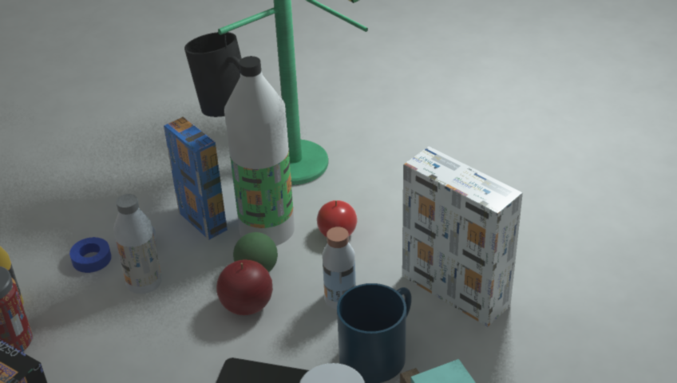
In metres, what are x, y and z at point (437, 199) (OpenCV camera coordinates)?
(0.134, 0.011, 1.359)

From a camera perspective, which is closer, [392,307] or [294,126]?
[392,307]

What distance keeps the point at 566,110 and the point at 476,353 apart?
617 mm

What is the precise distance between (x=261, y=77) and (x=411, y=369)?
45.4 cm

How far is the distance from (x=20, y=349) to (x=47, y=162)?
17.74 inches

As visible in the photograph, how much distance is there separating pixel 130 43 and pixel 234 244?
673 millimetres

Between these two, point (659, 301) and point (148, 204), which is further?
point (148, 204)

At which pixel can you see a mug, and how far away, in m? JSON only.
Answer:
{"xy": [371, 315], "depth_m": 1.395}

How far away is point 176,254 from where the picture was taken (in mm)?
1561

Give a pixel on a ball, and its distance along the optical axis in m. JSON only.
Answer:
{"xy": [256, 250], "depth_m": 1.475}

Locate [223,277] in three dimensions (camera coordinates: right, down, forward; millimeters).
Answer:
(-162, 121, 1425)

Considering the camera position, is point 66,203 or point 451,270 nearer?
point 451,270

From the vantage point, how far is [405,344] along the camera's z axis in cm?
135.3

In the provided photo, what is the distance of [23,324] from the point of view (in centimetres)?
139.3

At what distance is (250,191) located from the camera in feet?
4.922

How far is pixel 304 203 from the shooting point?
164.7 centimetres

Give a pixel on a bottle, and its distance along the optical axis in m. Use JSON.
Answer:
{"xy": [259, 155], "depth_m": 1.454}

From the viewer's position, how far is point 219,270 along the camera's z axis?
1.532m

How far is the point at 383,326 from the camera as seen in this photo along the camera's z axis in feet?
4.606

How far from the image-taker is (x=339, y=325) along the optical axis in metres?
1.322
